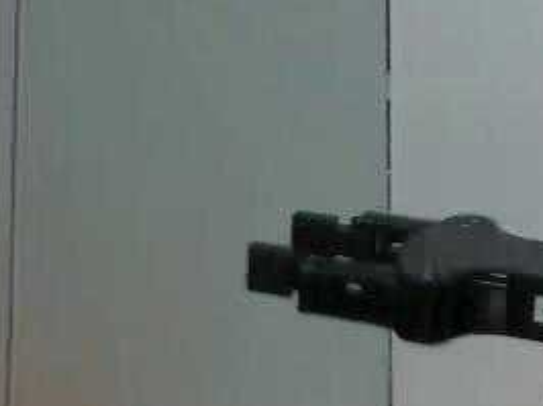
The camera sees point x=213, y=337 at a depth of 30 inches.
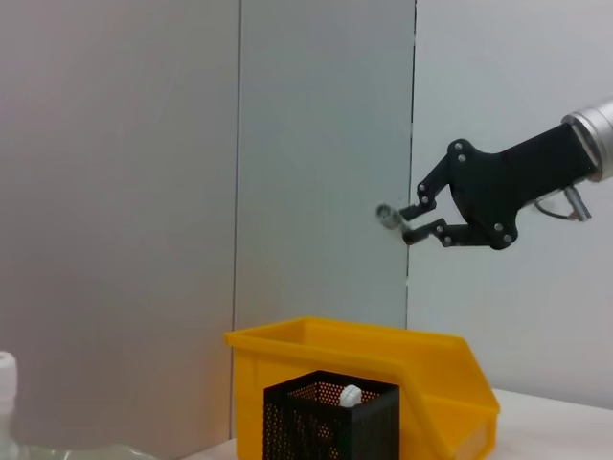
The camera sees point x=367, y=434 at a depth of 15 inches.
